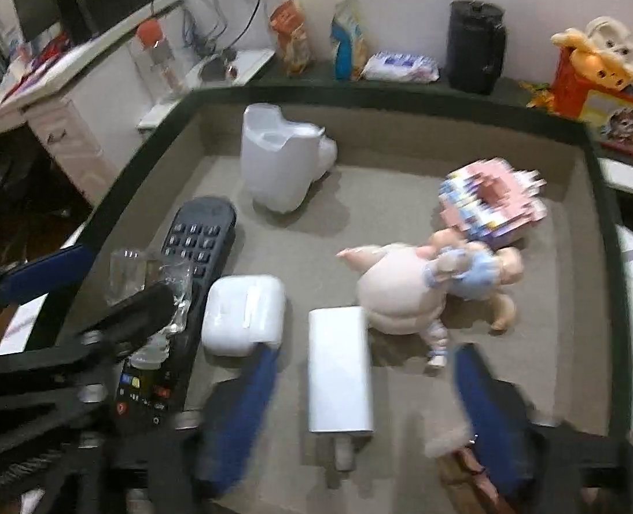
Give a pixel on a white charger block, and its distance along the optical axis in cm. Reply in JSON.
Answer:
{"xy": [338, 373], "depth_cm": 12.7}

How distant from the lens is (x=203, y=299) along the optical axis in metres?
0.186

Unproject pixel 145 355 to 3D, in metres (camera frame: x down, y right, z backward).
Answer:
(0.047, -0.085, -0.156)

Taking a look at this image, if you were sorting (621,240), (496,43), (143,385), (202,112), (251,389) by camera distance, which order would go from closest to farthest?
(251,389), (621,240), (143,385), (202,112), (496,43)

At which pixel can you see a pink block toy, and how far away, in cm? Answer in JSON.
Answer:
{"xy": [492, 199], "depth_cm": 17.4}

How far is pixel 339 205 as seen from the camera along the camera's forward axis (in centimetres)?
22.2

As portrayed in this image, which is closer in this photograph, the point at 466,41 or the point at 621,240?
the point at 621,240

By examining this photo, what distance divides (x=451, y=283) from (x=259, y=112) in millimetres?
150

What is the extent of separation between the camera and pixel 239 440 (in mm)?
78

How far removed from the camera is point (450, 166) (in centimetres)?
21.6

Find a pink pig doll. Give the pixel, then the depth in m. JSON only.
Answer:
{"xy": [404, 285], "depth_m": 0.139}

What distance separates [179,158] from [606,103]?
819mm

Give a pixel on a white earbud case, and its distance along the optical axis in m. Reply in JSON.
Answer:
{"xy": [242, 315], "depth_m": 0.168}

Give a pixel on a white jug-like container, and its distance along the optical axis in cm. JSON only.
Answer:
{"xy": [277, 165], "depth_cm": 19.3}

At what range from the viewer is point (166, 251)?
0.669 ft

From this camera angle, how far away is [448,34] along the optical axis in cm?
70.5

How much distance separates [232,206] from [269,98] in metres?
0.083

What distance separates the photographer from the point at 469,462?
0.099 metres

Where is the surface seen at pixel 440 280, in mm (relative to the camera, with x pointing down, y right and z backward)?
(9, 49, -135)

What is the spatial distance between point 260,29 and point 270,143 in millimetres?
990

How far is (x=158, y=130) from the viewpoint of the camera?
8.73 inches

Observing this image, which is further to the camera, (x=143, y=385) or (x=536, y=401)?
(x=143, y=385)
